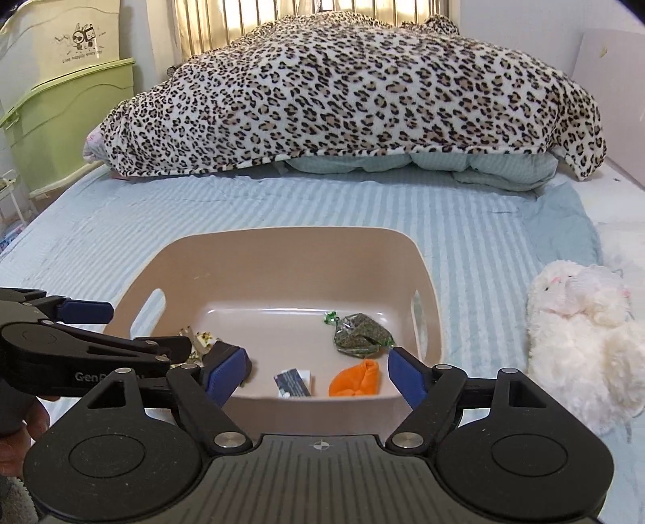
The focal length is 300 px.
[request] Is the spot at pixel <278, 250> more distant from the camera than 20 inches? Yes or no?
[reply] no
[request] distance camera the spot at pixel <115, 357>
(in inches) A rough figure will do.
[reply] 4 inches
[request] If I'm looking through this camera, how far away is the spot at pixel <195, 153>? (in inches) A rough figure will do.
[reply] 27 inches
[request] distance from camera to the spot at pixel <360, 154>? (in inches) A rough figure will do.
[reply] 24 inches
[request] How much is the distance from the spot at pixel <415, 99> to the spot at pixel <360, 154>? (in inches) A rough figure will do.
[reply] 7 inches
